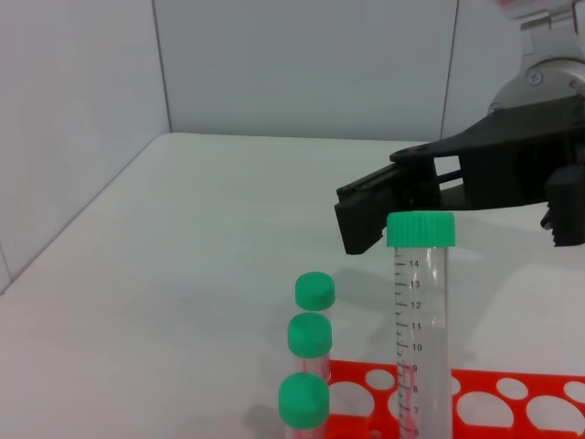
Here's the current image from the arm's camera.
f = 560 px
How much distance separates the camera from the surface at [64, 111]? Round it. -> Approx. 0.54 meters
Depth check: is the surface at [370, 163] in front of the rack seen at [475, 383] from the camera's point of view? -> No
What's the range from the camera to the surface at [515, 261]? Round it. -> Approx. 0.51 meters
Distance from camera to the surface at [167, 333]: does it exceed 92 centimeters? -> No
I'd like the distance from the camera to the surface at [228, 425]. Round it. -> Approx. 0.36 meters
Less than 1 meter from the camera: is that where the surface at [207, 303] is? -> Yes
